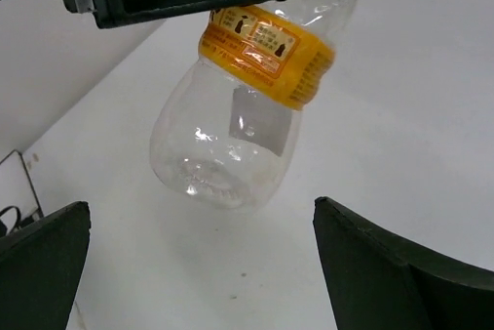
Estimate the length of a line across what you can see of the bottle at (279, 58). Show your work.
True size ≈ 5.1 cm
Endpoints: (207, 28), (320, 76)
Apparent size = √((320 - 207)² + (76 - 28)²) = 123 px
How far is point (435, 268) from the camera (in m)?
0.080
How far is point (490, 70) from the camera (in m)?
0.430
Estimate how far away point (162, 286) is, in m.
0.478
